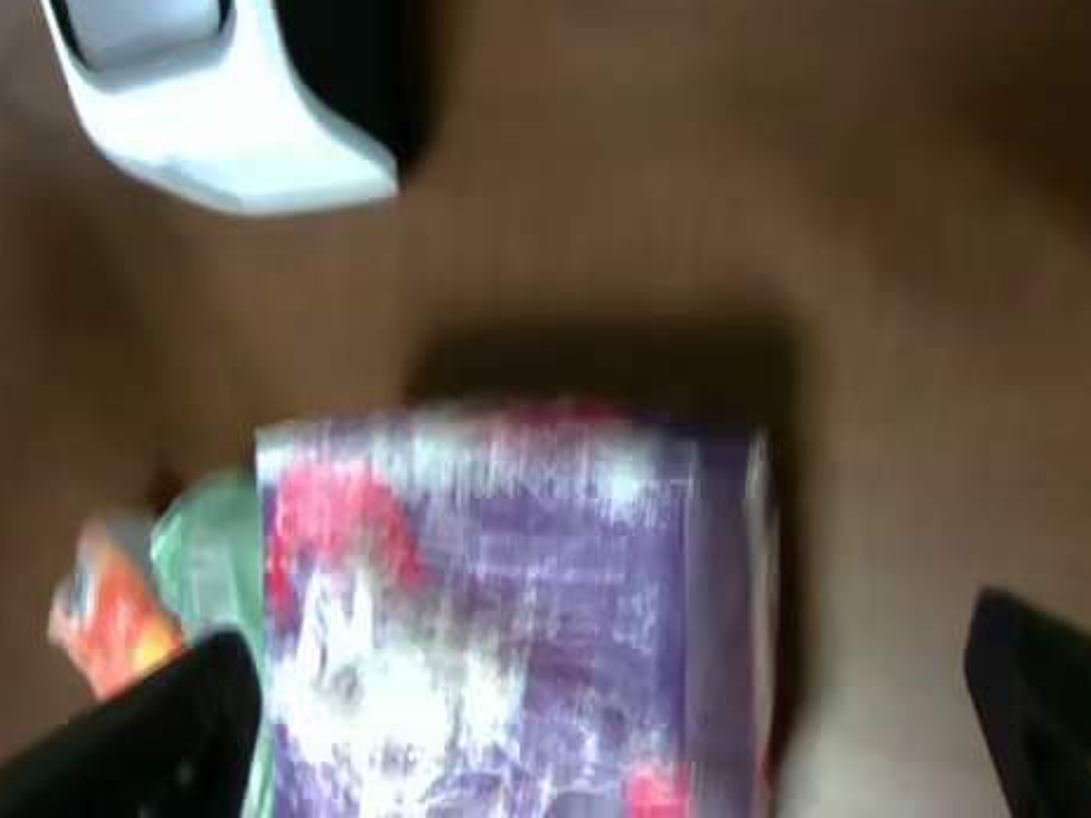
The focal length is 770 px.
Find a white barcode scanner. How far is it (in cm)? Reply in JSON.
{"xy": [222, 78], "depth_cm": 19.2}
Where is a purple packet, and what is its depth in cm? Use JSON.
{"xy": [513, 607], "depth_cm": 15.8}
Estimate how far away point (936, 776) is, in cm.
18.0
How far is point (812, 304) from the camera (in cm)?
19.0
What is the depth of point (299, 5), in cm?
19.8
